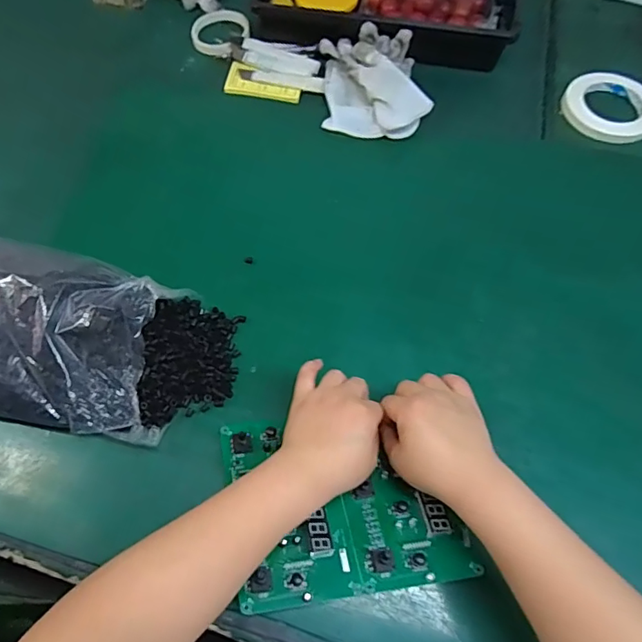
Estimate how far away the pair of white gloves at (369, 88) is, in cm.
67.4
